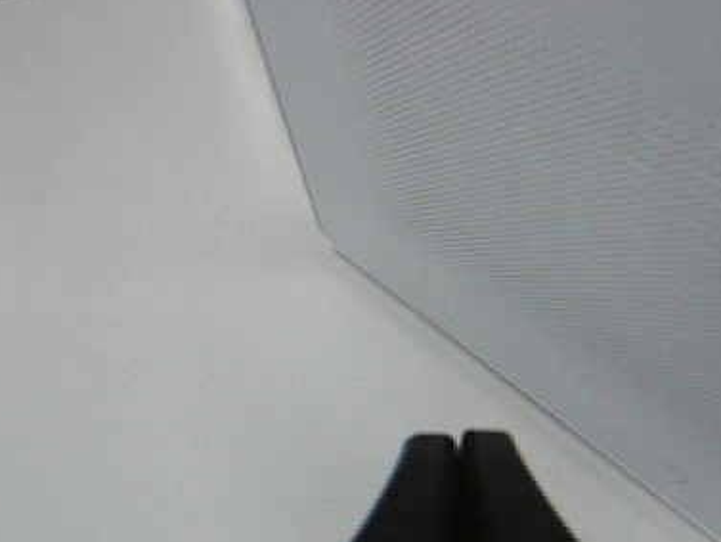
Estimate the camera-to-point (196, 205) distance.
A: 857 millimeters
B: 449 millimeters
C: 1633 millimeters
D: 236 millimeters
B

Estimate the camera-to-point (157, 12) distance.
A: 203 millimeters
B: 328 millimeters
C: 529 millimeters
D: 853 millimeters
C

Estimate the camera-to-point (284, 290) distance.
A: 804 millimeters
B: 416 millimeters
B

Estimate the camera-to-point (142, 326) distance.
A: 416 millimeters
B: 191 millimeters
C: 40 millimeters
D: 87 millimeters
A

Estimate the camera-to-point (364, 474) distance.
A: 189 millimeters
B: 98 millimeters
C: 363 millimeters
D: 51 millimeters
C

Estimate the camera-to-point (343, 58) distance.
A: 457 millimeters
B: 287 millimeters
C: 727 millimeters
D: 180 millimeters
B

